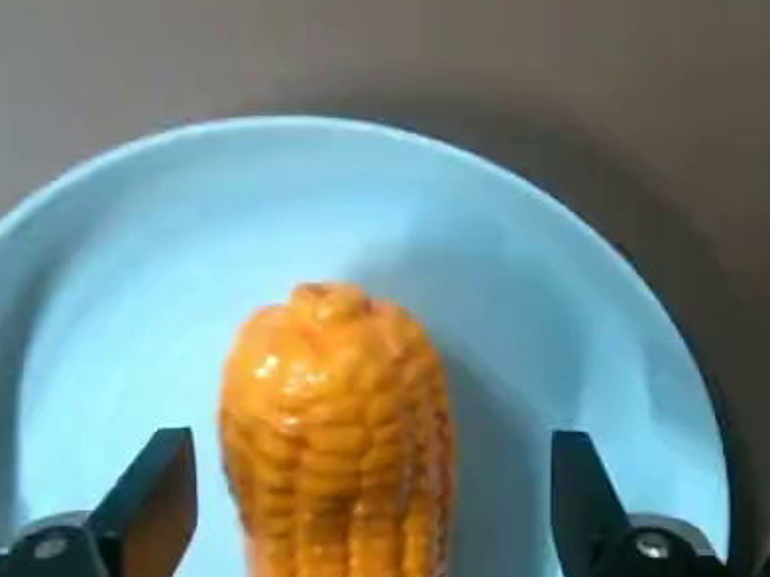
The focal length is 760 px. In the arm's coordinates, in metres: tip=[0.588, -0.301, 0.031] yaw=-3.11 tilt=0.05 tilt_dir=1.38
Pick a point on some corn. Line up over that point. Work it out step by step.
Corn: at (336, 458)
Going straight down, the gripper lands at: (377, 450)
Offset right in the picture ~ -0.006 m
Offset up in the picture ~ 0.009 m
Picture right, in the arm's axes = (cos(yaw), sin(yaw)) = (cos(-3.11), sin(-3.11)) = (-1.000, -0.032)
Picture up, in the arm's axes = (-sin(yaw), cos(yaw)) = (0.032, -1.000)
Move = offset right * picture right + offset up * picture up = -0.006 * (-1.000, -0.032) + 0.009 * (0.032, -1.000) = (0.006, -0.009) m
New position = tip + move = (0.588, -0.301) + (0.006, -0.009) = (0.594, -0.310) m
Distance to move = sqrt(0.006**2 + (-0.009)**2) = 0.011 m
Lined up before the move (within 0.02 m)? 0.011 < 0.02, so yes
